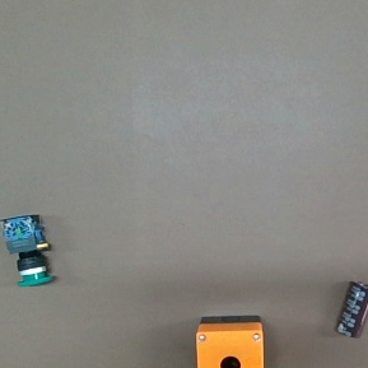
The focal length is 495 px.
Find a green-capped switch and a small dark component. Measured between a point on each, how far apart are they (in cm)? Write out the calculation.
Green-capped switch: at (28, 251), depth: about 54.4 cm
Small dark component: at (357, 308), depth: about 56.4 cm
Offset in the image plane: about 37.4 cm
Depth offset = 56.4 - 54.4 = 2.0 cm
Total distance = sqrt(offset in the image plane^2 + depth offset^2) = sqrt(37.4^2 + 2.0^2) = 37.5 cm
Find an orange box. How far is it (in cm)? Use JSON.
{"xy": [229, 360], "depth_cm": 54.4}
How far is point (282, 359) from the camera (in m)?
0.60
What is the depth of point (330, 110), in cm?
55.3
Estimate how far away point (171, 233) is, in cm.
57.2
